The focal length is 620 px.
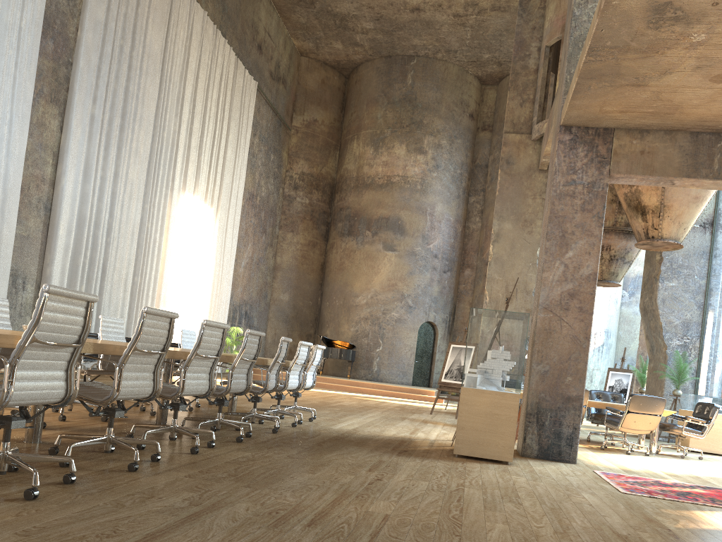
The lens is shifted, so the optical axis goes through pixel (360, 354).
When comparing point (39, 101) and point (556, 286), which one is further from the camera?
point (39, 101)

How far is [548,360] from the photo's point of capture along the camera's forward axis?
23.3ft

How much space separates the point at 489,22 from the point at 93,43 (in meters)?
12.5

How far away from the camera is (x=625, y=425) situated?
29.4 ft

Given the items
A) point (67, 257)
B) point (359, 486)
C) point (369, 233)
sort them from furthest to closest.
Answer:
point (369, 233)
point (67, 257)
point (359, 486)

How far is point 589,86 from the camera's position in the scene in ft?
20.3

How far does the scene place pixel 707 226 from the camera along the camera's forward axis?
12.9 m

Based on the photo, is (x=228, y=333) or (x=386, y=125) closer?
(x=228, y=333)

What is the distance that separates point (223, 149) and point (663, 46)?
1308cm

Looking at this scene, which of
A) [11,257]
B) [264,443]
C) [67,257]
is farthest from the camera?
[67,257]

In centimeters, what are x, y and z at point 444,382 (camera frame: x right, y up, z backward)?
(170, -57, -1262)

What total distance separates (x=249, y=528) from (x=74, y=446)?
1.51 metres

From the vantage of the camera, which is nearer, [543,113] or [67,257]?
[67,257]

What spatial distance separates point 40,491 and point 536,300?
19.4ft

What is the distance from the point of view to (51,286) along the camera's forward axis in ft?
9.55

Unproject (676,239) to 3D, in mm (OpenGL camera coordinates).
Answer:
(5662, 2067, -11119)

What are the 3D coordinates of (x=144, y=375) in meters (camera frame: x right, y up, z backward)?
(-1.43, -0.14, -4.10)

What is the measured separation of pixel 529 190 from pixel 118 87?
882 centimetres

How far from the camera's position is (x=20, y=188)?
32.2 ft

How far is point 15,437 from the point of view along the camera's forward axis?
448 cm

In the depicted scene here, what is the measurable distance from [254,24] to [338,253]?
7.60 meters

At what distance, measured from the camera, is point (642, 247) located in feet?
38.3

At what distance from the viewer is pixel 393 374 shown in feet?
69.0
